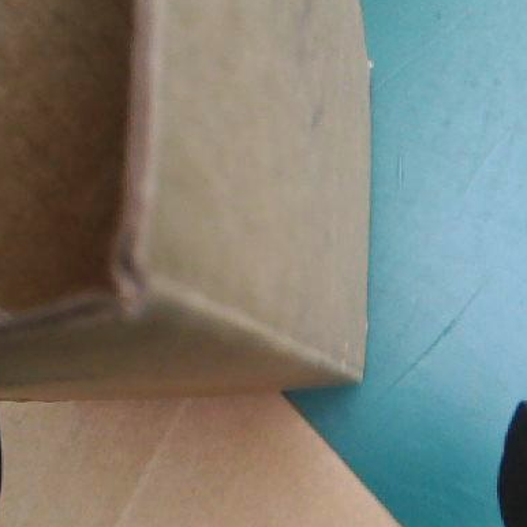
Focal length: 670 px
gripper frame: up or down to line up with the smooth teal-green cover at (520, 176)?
up

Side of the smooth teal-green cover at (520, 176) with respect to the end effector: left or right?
right

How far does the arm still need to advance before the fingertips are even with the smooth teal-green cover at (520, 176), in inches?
4.4

